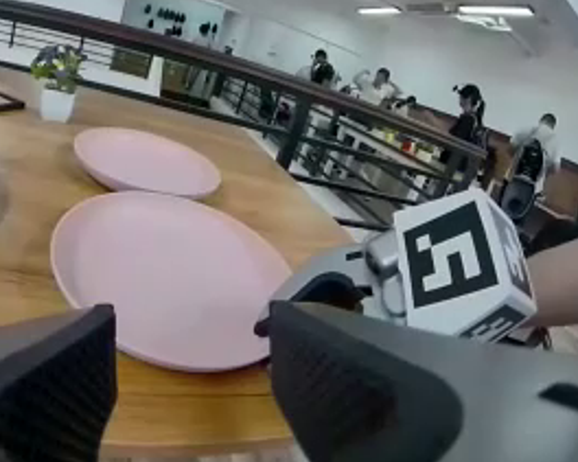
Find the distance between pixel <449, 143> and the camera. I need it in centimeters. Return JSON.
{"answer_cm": 184.0}
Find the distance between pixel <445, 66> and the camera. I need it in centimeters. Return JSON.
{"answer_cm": 540.4}
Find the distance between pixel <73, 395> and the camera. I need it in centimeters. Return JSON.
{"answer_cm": 7.0}
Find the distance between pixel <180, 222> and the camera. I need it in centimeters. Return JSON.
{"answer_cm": 39.4}
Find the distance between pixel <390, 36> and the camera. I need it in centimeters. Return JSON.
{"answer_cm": 598.9}
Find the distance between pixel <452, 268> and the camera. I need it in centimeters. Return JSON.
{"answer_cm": 19.8}
